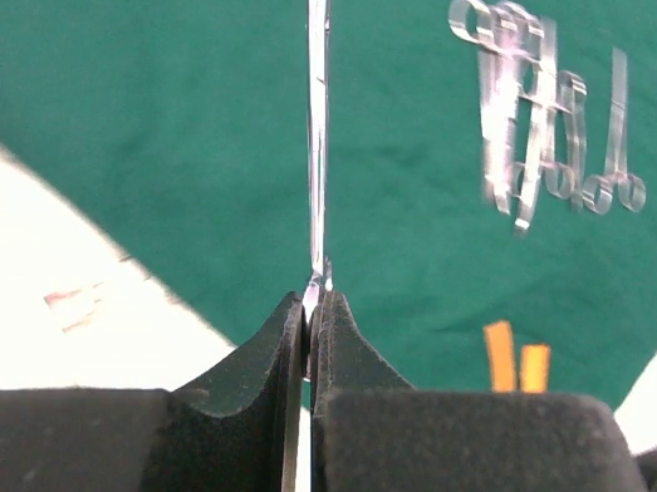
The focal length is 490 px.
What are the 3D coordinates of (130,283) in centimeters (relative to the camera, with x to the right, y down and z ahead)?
(-10.2, 1.9, 25.4)

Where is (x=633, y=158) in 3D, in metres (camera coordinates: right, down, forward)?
(0.252, -0.072, 0.399)

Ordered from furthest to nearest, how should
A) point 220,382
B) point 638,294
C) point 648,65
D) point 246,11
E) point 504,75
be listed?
point 638,294 → point 648,65 → point 504,75 → point 246,11 → point 220,382

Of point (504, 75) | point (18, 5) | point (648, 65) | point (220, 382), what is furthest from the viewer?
point (648, 65)

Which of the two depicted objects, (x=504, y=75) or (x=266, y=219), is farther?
(x=504, y=75)

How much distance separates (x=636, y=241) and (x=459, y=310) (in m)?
0.192

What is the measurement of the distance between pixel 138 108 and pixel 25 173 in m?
0.060

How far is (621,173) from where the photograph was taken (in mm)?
394

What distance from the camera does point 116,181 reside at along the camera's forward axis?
24.1cm

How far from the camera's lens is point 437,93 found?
31.4 cm

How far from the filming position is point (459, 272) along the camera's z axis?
0.339 m

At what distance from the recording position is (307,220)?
28.7cm

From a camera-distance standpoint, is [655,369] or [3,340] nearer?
[3,340]

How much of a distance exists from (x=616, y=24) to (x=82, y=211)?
1.299ft

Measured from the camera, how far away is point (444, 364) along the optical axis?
344mm

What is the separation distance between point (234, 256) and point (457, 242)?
0.505ft

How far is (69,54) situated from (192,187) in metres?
0.082

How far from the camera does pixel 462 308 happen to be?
34.4 cm

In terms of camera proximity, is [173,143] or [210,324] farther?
[210,324]

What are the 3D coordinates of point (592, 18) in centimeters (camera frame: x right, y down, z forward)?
(19.7, -17.0, 36.0)

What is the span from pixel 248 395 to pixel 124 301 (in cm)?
20.4

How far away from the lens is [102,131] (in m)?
0.236

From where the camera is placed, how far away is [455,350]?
1.138 ft
